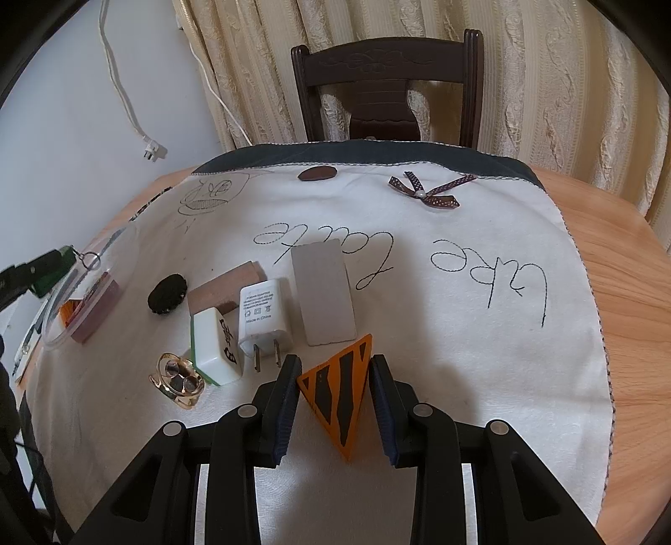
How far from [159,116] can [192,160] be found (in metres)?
0.207

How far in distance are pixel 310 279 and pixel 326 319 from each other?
0.079ft

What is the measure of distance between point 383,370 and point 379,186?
0.208 m

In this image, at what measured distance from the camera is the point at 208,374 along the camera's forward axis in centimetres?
12.4

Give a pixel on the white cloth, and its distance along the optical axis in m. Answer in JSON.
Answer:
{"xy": [461, 336], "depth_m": 0.134}

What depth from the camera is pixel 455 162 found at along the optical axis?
267 millimetres

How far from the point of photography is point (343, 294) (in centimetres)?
14.4

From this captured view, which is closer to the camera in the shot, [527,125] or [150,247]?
[150,247]

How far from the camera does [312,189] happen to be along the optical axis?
26.7 centimetres

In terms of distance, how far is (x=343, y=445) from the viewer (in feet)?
0.288

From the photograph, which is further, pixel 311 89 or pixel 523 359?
pixel 311 89

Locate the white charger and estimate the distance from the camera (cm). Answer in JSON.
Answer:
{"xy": [262, 319], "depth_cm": 14.1}

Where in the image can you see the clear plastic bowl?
[90, 289]

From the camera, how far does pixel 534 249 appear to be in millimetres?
165

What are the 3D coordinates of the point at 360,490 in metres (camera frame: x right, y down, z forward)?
(0.011, 0.088, 0.092)

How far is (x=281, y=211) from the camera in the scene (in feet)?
0.826

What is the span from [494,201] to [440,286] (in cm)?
13.3

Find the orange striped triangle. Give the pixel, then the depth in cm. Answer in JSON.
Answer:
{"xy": [339, 398], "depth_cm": 9.4}

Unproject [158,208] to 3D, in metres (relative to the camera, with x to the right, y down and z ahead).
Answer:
(-0.310, -0.152, 0.353)

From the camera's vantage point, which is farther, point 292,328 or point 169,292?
point 169,292

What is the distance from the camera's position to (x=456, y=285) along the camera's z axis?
156mm
